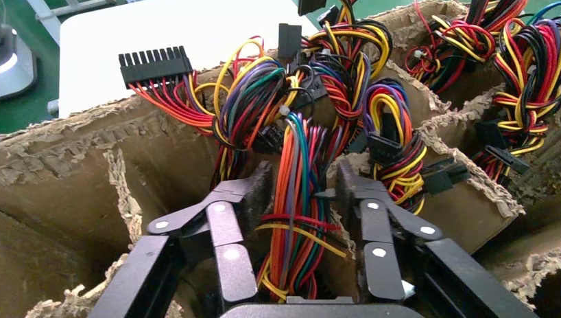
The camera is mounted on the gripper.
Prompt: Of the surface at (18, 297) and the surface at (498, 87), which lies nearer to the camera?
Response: surface at (18, 297)

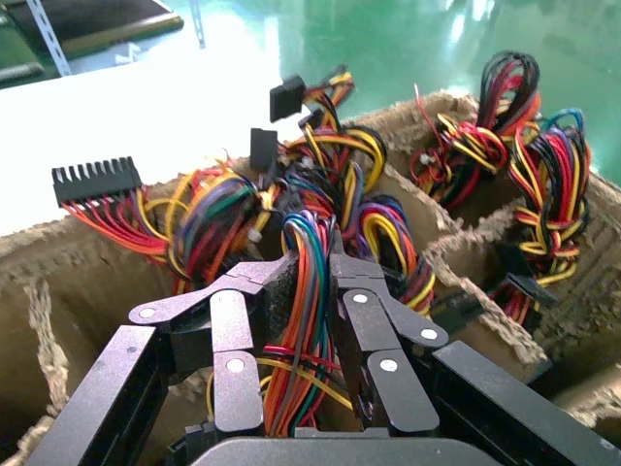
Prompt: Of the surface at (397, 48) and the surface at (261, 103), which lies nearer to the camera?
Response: surface at (261, 103)

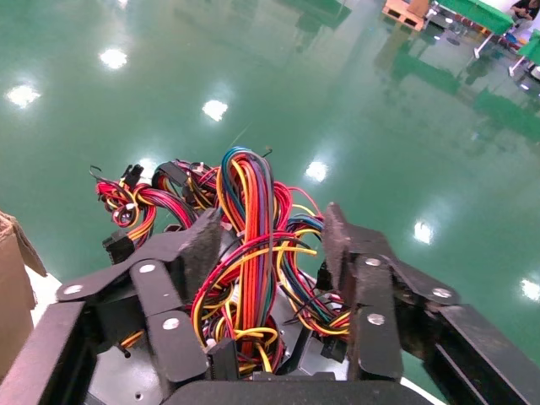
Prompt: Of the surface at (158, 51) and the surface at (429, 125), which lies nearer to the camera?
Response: surface at (158, 51)

